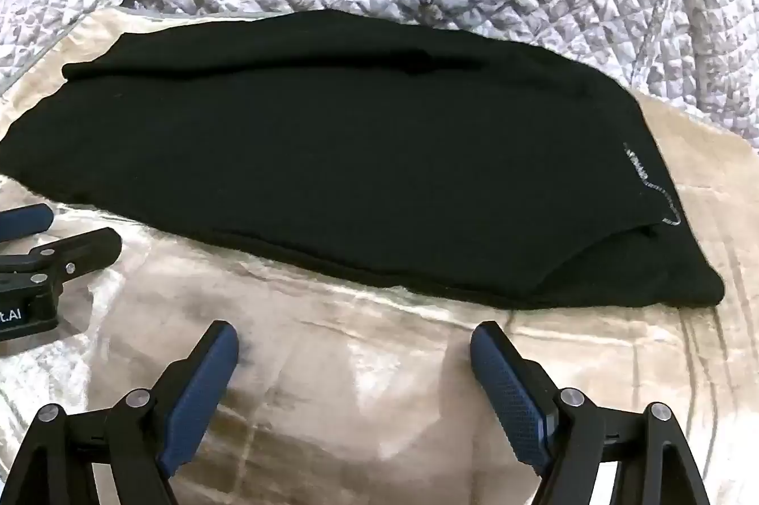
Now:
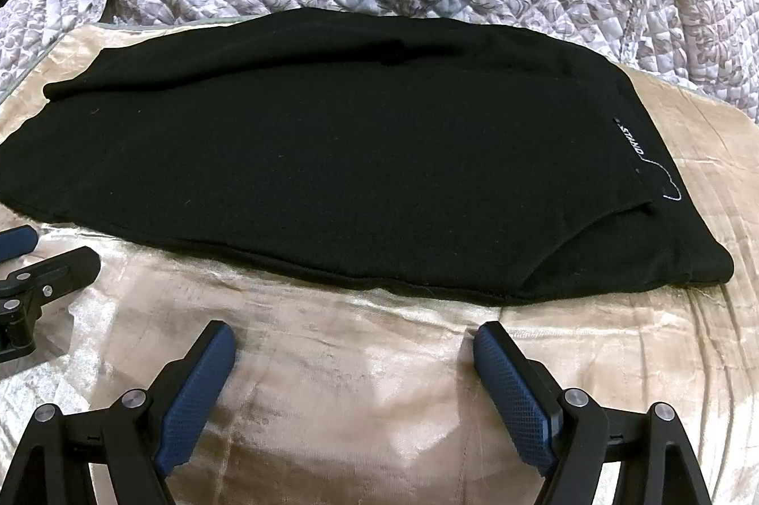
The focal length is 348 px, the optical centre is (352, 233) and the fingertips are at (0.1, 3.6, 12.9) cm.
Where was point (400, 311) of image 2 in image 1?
[418, 310]
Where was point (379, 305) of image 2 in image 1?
[398, 304]
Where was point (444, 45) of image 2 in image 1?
[466, 58]
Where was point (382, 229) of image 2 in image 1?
[405, 231]
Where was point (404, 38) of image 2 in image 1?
[427, 48]
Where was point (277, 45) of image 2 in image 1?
[302, 45]
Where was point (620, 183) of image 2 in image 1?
[625, 204]
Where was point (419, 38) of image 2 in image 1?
[442, 49]
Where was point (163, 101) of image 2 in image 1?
[187, 91]
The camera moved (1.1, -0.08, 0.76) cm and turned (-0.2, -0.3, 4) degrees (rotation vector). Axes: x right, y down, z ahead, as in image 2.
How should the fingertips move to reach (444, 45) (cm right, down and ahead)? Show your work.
Same point in image 1: (466, 58)
Lens distortion: too large to triangulate
Depth by eye ≈ 23.7 cm
Right of the camera ≈ 7.2 cm
Down from the camera ≈ -14.7 cm
Offset = (right, down, depth) - fingertips = (7.2, -14.7, 23.7) - (0.1, 3.6, 12.9) = (7.1, -18.3, 10.8) cm
Between the fingers? no
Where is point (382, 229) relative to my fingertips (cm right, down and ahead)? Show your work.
Same point in image 1: (405, 231)
Lens distortion: small
Without the rotation = (405, 231) rotated by (0.2, 0.3, -4) degrees = (407, 226)
Shift in x = 407 - 382 = 25 px
Pixels from centre = 407 - 352 = 55 px
Depth = (focal length * move right - pixels from centre * move ahead) / shift = (348 * 1.1 - 55 * 0.76) / 25 = (382.8 - 41.8) / 25 = 341 / 25 = 13.6 cm
Right of the camera = (x - centre x) * depth / focal length = (382 - 352) * 13.6 / 348 = 1.2 cm
Down from the camera = (y - centre y) * depth / focal length = (229 - 233) * 13.6 / 348 = -0.2 cm
Offset = (right, down, depth) - fingertips = (1.2, -0.2, 13.6) - (0.1, 3.6, 12.9) = (1.1, -3.8, 0.7) cm
Between the fingers? no
